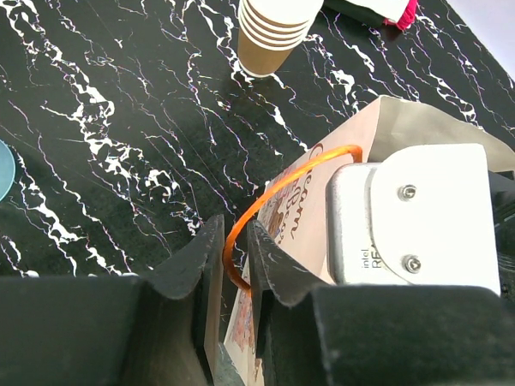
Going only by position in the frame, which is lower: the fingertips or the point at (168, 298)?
the point at (168, 298)
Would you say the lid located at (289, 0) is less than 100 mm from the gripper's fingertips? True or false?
false
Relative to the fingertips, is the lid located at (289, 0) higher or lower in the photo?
higher
